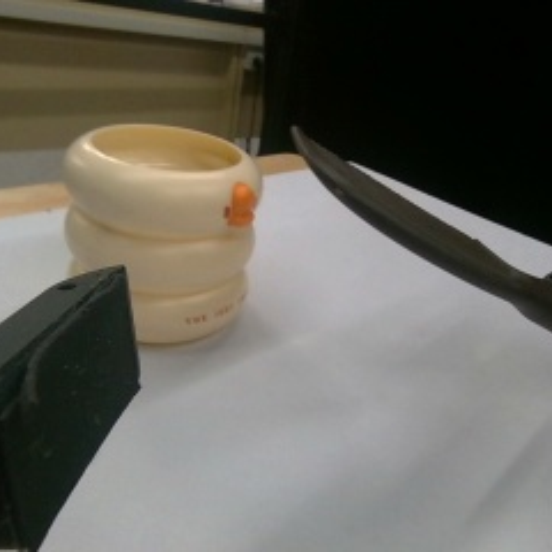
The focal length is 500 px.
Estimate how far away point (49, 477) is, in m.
0.067
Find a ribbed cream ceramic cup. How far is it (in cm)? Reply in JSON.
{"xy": [162, 180], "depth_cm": 23.1}
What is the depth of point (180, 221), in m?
0.238
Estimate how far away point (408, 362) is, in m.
0.310
